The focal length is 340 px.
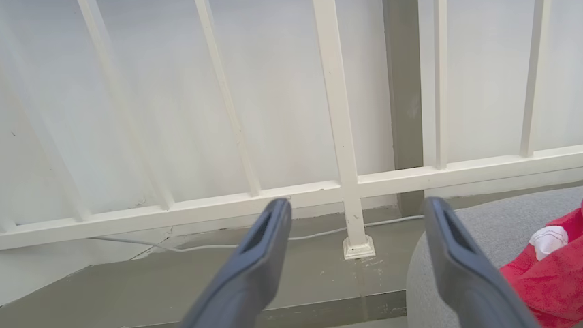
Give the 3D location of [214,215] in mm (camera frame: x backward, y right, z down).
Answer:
(-756, -165, 114)

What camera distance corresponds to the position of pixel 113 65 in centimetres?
65.9

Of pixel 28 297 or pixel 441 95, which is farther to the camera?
pixel 28 297

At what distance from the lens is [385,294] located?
638 mm

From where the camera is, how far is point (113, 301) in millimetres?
817

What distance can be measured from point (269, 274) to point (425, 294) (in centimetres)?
33.6

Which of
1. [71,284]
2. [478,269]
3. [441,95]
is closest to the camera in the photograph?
[478,269]

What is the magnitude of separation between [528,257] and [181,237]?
3.109ft

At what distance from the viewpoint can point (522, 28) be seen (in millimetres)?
760

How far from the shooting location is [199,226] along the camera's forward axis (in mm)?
1056

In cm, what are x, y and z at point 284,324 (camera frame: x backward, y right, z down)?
(-68.5, -1.4, 33.5)

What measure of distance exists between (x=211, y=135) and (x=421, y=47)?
59.7cm

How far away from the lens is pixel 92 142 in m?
0.988

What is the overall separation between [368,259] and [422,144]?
350mm

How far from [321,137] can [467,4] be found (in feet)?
1.619

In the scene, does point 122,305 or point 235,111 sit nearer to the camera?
point 235,111

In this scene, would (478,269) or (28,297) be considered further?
(28,297)

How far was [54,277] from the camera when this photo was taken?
949 mm

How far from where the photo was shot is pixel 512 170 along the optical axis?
0.652 m

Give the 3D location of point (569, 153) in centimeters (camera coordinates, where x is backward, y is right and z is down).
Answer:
(-62.9, 59.7, -2.4)

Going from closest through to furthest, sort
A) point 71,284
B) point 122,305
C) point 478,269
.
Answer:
point 478,269, point 122,305, point 71,284

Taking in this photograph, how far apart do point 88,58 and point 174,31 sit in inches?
8.83

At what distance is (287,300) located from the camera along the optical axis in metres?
0.687
